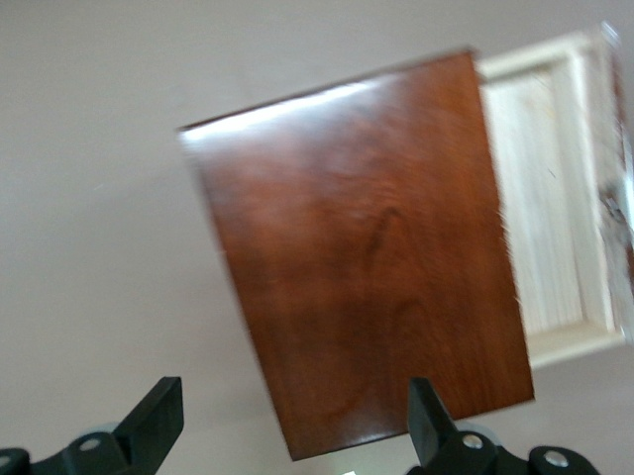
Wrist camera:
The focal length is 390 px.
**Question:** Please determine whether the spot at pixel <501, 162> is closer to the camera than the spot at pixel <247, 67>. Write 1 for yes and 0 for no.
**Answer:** 1

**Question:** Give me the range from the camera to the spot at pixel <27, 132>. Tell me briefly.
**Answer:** Approximately 51.6 cm.

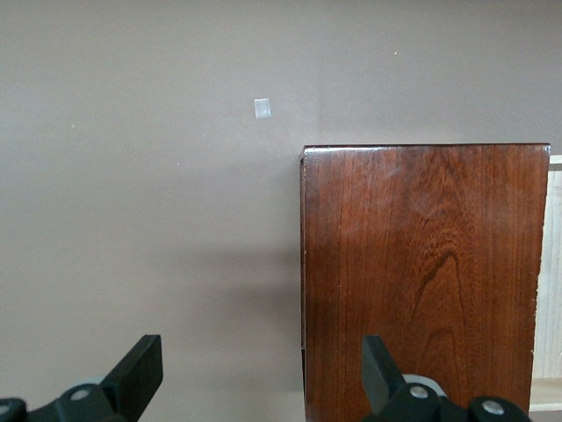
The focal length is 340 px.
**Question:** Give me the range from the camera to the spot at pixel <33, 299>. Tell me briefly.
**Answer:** Approximately 59.2 cm.

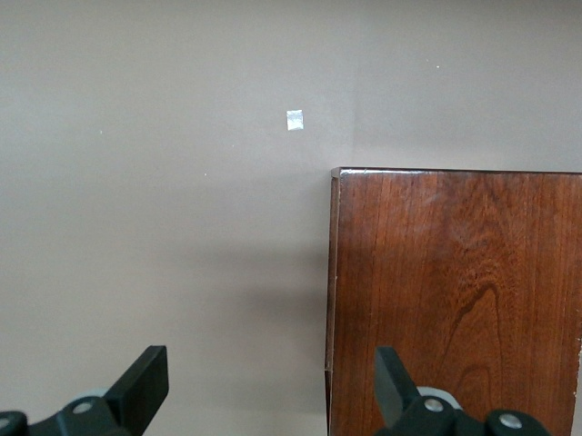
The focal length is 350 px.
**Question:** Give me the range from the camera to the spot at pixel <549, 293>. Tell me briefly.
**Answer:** Approximately 35.3 cm.

